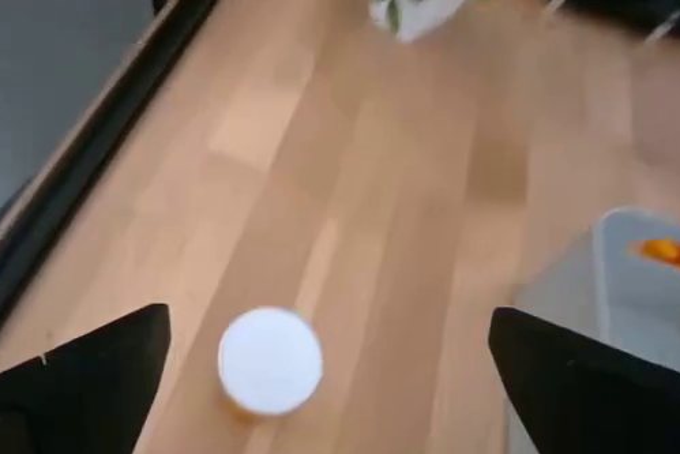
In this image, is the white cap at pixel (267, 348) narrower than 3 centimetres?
No.

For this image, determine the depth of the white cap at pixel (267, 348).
The camera is 0.197 metres from the white cap at pixel (267, 348).

